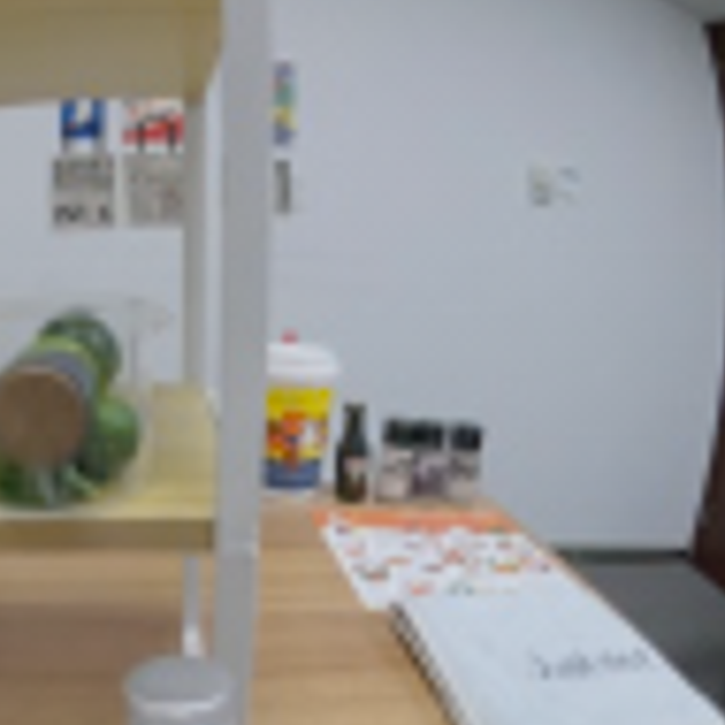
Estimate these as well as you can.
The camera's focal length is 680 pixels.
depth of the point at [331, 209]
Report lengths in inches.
80.6
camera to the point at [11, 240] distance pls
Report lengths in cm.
177.0
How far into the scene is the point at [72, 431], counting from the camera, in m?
0.156
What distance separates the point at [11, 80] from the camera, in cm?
26.2
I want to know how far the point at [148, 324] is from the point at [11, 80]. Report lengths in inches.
7.2
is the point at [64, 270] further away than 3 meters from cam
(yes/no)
No.
